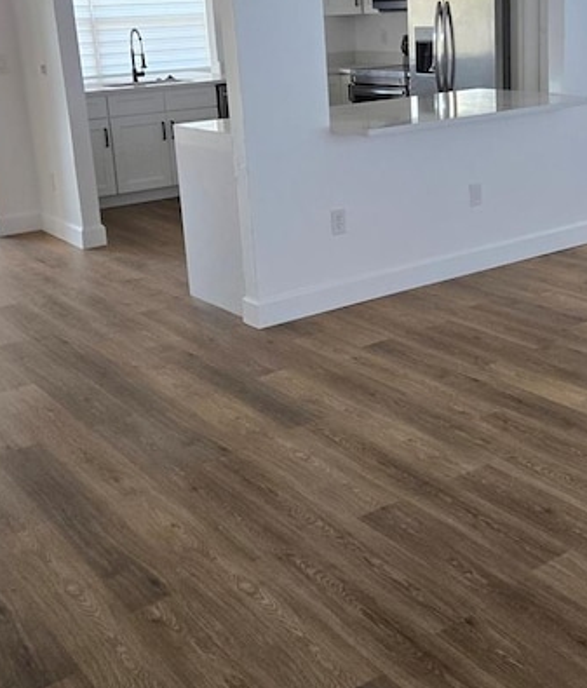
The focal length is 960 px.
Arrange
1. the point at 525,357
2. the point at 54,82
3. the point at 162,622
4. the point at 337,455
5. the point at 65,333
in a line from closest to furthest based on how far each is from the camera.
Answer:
1. the point at 162,622
2. the point at 337,455
3. the point at 525,357
4. the point at 65,333
5. the point at 54,82

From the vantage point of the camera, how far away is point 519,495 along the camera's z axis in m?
2.92

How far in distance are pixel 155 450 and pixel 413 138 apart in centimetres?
219

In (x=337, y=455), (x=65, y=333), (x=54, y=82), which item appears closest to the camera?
(x=337, y=455)

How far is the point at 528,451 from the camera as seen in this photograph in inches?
125

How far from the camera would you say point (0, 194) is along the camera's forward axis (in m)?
6.80

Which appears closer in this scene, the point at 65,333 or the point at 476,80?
the point at 65,333

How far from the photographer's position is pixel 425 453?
323cm

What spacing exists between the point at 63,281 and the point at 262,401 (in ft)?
7.56

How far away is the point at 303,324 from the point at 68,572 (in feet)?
6.73

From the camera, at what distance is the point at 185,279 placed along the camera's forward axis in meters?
5.49

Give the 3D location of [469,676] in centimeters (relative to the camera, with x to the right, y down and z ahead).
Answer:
(40, 75, 220)

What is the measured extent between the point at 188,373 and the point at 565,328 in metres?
1.68

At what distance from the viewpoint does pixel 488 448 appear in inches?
127

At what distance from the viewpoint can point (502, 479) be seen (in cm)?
302

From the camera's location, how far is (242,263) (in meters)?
4.60

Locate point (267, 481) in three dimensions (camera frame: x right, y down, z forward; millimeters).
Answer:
(-80, 440, 3150)

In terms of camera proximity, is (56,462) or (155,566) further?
(56,462)

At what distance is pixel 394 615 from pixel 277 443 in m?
1.06

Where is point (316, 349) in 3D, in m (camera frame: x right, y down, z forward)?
(0.10, 0.02, 4.24)

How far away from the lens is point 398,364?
3988 millimetres

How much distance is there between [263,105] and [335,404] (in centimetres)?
143
